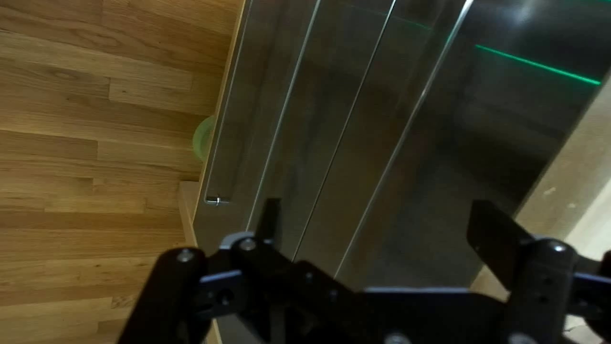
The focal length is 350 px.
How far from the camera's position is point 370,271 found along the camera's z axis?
0.303 metres

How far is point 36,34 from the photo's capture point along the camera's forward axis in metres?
0.749

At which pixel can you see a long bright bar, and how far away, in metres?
[415, 111], 0.275 metres

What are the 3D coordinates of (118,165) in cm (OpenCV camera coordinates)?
(-52.0, -2.3, 96.0)

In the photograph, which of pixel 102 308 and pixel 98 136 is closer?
pixel 98 136

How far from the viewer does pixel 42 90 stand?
80.4cm

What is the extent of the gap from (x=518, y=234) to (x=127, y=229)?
114.1cm

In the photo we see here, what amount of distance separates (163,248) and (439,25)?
3.698 feet

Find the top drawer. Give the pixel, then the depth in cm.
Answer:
(477, 157), 22.6 cm

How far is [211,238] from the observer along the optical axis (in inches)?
28.95

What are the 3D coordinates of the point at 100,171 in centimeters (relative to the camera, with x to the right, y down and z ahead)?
(-56.1, -0.5, 95.0)

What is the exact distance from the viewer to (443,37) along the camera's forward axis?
0.843 feet

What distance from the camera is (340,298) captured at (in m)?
0.084

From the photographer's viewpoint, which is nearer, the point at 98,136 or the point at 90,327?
the point at 98,136

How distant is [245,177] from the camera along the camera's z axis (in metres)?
0.601

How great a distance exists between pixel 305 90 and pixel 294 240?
185 mm

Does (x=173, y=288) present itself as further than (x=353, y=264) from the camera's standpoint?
No

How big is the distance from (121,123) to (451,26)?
88.4 cm

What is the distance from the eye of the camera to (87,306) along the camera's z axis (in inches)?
45.22
